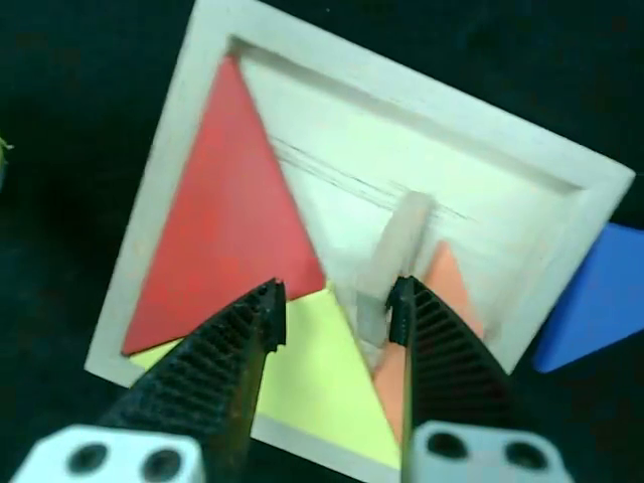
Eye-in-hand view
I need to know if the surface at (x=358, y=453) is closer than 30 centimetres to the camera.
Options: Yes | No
Yes
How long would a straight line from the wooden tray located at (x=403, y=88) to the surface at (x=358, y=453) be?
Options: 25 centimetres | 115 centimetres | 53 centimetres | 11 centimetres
11 centimetres
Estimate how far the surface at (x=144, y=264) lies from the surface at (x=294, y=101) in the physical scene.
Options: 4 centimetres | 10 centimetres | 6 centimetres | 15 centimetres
6 centimetres
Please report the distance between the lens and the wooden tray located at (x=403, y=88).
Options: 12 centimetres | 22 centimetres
12 centimetres
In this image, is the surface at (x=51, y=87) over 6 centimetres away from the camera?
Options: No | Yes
Yes
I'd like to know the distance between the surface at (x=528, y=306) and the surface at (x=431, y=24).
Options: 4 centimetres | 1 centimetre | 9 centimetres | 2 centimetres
9 centimetres
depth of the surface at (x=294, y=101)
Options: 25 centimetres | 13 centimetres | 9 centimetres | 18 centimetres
13 centimetres
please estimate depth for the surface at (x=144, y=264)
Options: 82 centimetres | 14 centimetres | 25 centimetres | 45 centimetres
14 centimetres
